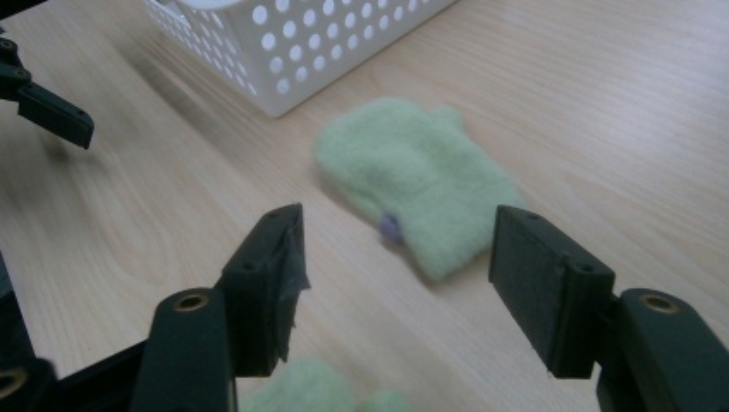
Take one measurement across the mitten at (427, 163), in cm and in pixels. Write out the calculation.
True size ≈ 6.9 cm
Edges: (373, 222), (461, 128)
Size in the image = √((461 − 373)² + (222 − 128)²) = 129 px
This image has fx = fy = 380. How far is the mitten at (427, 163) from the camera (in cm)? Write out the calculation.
Depth = focal length × true size ÷ size in the image = 380 × 6.9 ÷ 129 = 20.3 cm
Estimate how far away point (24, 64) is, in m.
0.336
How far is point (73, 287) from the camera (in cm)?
19.7
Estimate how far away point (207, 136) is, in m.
0.253
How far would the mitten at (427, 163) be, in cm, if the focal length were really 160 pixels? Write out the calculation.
Depth = focal length × true size ÷ size in the image = 160 × 6.9 ÷ 129 = 8.6 cm
